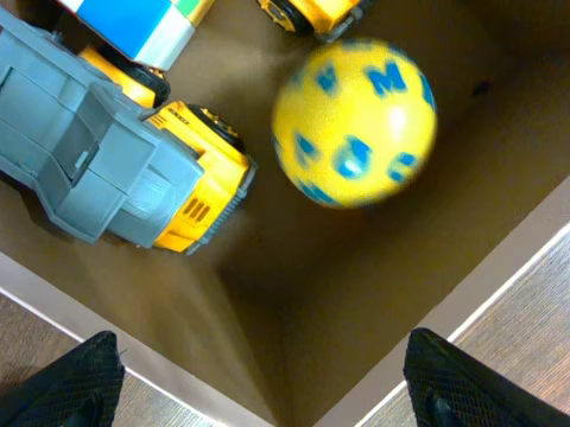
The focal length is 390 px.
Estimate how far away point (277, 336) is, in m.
0.194
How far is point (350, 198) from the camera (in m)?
0.146
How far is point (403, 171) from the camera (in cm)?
14.0
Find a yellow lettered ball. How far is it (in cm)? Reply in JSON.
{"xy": [354, 120], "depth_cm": 13.4}
